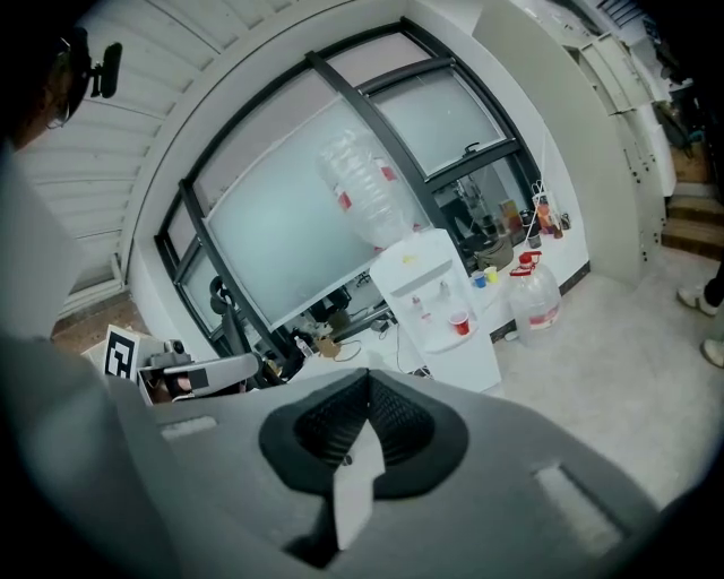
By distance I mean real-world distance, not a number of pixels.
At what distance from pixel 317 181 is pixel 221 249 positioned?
1117 millimetres

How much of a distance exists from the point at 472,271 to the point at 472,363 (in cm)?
71.0

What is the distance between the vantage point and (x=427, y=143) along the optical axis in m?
0.940

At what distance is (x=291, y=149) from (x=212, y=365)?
4.946 ft

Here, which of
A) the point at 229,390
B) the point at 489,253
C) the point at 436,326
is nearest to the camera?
the point at 229,390

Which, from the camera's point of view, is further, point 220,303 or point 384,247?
point 220,303

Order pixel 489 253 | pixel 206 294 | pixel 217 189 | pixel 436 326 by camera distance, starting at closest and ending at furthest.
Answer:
pixel 436 326 < pixel 489 253 < pixel 217 189 < pixel 206 294

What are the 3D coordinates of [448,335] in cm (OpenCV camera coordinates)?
(34.3, 20.1, 64.8)

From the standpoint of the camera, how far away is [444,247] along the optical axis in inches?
21.12

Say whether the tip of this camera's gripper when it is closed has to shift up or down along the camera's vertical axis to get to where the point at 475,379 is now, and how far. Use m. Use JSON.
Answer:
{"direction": "down", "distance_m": 0.398}

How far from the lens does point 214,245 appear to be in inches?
50.73

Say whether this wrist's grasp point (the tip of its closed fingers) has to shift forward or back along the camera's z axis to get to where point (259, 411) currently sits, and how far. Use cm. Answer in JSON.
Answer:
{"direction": "back", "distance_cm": 6.1}

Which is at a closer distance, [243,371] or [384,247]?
[243,371]

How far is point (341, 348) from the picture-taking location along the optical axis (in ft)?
4.145

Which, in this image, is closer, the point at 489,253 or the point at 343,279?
the point at 489,253

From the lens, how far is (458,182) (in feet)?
3.697

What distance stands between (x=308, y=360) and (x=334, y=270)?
80.4 centimetres

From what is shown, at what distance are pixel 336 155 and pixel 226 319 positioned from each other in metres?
0.919

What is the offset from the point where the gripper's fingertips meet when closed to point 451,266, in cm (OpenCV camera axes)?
(31.5, -12.4, 46.1)

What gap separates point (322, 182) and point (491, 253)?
1229mm

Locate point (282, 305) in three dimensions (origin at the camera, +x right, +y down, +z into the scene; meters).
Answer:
(-0.738, 0.175, 1.437)

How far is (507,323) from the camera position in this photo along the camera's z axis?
0.886m

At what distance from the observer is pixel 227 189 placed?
117.3 centimetres

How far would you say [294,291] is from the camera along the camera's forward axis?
4.510 feet

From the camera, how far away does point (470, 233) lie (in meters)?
1.315

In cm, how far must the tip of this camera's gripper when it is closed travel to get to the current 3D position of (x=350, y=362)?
107.1

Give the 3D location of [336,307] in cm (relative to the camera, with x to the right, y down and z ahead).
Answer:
(-24.4, 17.8, 145.6)
